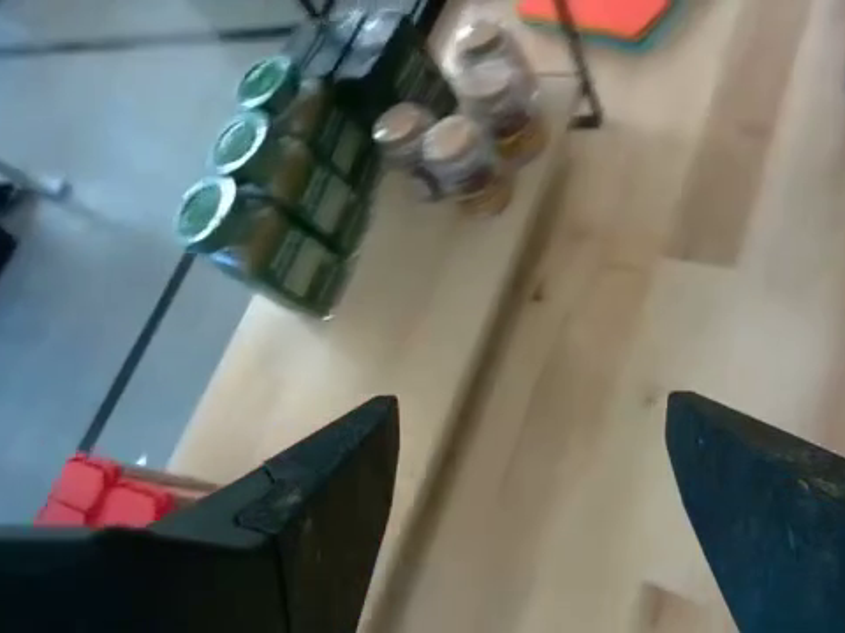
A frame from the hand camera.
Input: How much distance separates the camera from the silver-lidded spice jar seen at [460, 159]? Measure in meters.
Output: The silver-lidded spice jar seen at [460, 159] sits about 0.321 m away.
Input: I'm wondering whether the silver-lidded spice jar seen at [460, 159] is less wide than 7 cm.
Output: Yes.
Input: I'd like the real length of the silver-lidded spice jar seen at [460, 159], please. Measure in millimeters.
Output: It's 64 mm long.
